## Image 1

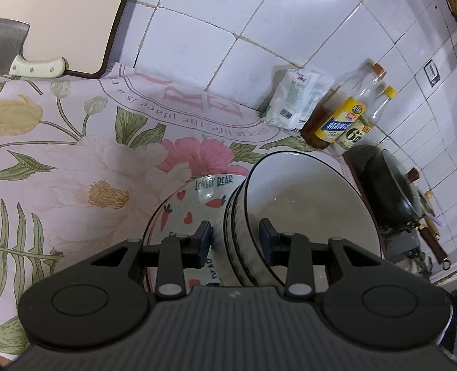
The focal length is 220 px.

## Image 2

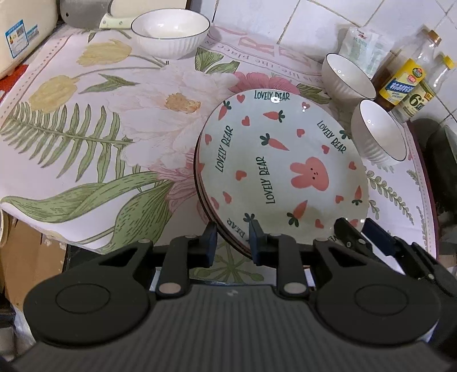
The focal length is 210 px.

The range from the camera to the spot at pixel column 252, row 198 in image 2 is 201 mm.
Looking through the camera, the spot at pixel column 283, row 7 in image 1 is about 272 mm away.
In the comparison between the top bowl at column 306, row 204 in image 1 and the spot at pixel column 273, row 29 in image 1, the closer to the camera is the top bowl at column 306, row 204 in image 1.
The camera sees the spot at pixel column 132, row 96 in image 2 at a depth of 244 mm.
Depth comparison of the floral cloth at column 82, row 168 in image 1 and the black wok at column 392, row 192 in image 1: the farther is the black wok.
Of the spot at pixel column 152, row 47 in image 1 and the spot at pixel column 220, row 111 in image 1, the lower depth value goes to the spot at pixel column 152, row 47 in image 1.
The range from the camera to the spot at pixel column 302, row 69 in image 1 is 373 mm.
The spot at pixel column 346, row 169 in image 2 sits 236 mm from the camera.
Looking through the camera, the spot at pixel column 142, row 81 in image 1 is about 325 mm away.
